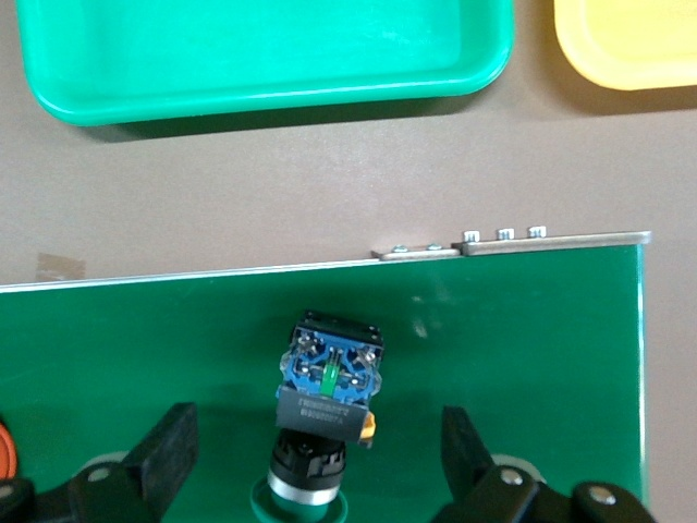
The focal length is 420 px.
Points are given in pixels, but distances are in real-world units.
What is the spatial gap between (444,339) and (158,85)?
211mm

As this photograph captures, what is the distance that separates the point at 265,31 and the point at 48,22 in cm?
11.3

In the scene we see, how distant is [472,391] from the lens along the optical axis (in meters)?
0.18

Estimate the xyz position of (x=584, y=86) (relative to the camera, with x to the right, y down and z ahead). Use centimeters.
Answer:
(13.1, -9.9, 23.4)

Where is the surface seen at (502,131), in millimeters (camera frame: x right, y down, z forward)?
(86, -75, 238)

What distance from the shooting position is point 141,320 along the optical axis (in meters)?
0.18

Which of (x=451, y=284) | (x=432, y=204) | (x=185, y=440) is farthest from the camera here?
(x=432, y=204)

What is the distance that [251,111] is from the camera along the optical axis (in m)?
0.24

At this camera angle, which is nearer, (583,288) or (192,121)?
(583,288)

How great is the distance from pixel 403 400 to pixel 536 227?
13.1cm

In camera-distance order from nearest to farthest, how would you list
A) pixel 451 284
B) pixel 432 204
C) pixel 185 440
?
pixel 185 440, pixel 451 284, pixel 432 204

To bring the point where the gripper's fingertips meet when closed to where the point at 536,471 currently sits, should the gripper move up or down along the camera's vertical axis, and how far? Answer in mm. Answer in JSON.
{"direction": "down", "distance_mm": 30}

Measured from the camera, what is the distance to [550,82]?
0.769 feet

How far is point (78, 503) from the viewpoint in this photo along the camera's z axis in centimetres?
9.6

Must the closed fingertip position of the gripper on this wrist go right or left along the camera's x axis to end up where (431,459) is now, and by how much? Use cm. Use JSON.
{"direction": "right", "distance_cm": 4.5}

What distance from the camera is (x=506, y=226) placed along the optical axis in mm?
242

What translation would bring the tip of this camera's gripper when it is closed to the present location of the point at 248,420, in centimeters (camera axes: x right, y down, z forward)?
(-3.3, 0.7, 1.6)

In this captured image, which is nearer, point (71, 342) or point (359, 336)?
point (359, 336)

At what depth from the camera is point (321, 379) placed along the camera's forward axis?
0.481ft

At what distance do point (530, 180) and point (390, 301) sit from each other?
12.4 cm

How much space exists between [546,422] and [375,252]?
0.12m

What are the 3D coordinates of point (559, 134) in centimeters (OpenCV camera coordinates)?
(11.8, -7.3, 23.7)

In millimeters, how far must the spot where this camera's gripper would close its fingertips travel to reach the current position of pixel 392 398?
32

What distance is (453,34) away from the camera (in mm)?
233

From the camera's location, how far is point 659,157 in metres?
0.24

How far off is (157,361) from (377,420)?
97 millimetres
